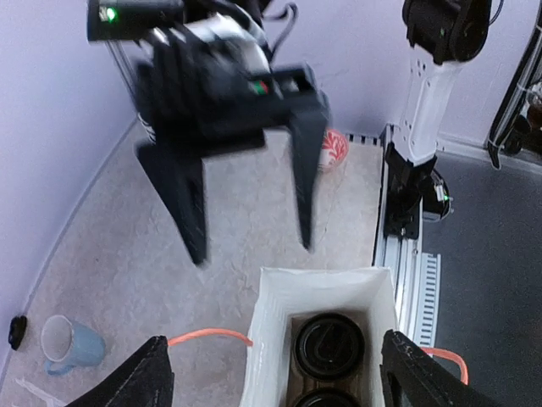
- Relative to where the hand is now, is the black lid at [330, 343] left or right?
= right
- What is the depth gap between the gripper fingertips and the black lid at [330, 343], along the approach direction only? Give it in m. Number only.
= 0.158
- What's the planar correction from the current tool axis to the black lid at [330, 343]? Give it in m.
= right: 0.070 / down: 0.207
